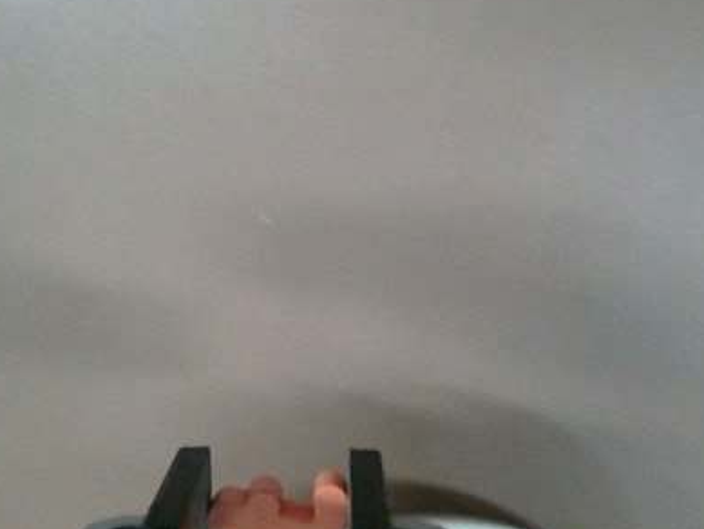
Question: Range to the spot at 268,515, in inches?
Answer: Estimated at 6.1 inches.

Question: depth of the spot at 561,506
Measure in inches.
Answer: The spot at 561,506 sits about 10.6 inches away.

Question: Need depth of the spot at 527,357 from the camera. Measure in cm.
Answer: Somewhere near 25.6 centimeters.

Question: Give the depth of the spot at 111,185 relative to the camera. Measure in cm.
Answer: Close to 23.7 centimeters.

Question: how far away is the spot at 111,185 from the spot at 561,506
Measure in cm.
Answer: Roughly 20.2 centimeters.

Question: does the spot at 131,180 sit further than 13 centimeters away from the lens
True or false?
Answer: true

